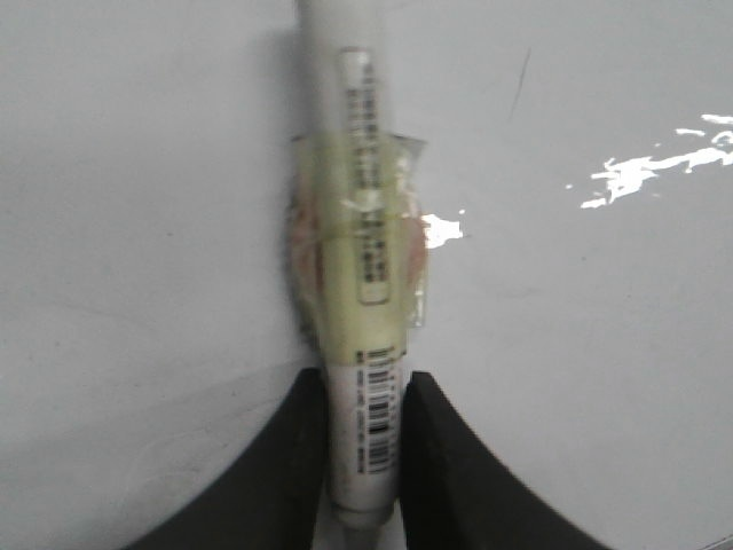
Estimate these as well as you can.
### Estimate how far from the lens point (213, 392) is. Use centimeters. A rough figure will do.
12 cm

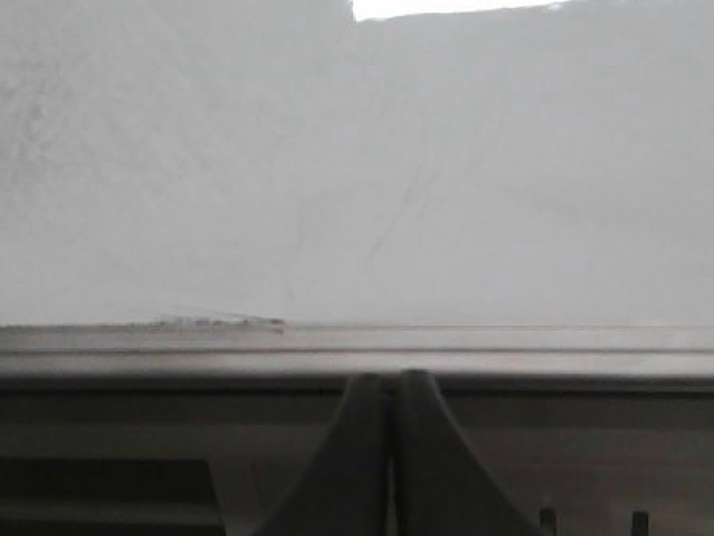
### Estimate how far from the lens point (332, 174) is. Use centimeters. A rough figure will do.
29 cm

